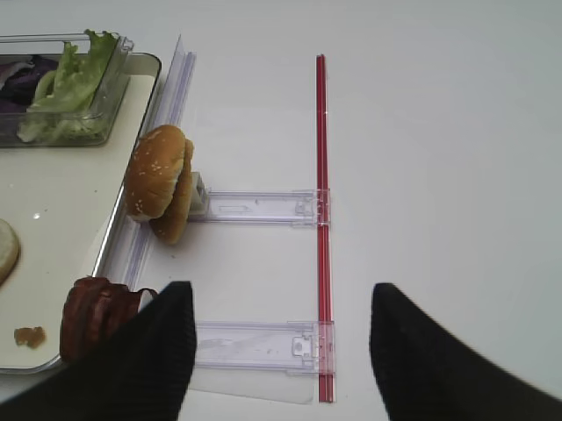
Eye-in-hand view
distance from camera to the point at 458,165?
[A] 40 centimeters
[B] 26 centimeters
A
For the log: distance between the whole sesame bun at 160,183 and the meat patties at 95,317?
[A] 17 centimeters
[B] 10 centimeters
B
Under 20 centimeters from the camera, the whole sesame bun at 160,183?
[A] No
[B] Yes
A
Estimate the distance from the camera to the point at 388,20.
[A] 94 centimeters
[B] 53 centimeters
B
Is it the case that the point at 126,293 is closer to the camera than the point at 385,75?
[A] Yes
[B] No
A
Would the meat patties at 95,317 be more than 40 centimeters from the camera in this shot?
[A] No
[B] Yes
A
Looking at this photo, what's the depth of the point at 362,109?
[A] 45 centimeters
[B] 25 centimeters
A
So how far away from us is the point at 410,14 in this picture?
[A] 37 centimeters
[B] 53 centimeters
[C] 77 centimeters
B
